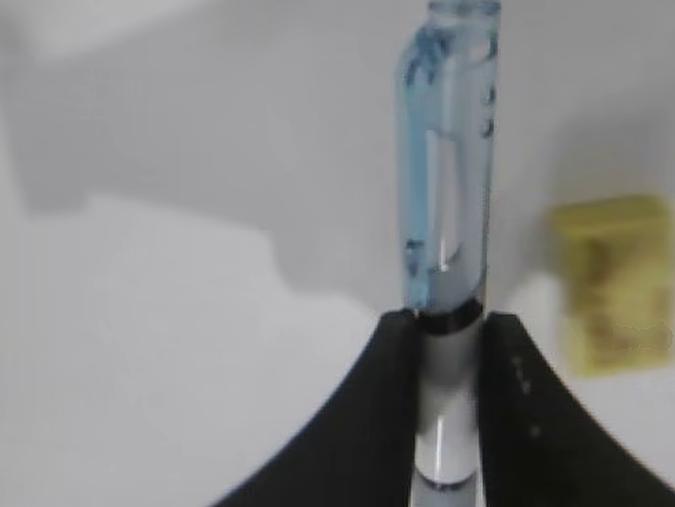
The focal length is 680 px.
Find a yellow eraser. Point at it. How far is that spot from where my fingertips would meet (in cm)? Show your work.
Where the fingertips would meet: at (447, 361), depth ≈ 12.0 cm
Yellow eraser: at (617, 241), depth ≈ 13.0 cm
Ahead = object depth − fingertip depth = 13.0 − 12.0 = 1.0 cm
Right of the fingertips ≈ 3.3 cm
Down from the fingertips ≈ -2.0 cm
Straight-line distance = √(ahead² + right² + down²) = √(1.0² + 3.3² + (-2.0)²) = 4.0 cm
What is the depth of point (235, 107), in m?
0.12
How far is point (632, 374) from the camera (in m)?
0.15
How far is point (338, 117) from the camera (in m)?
0.13
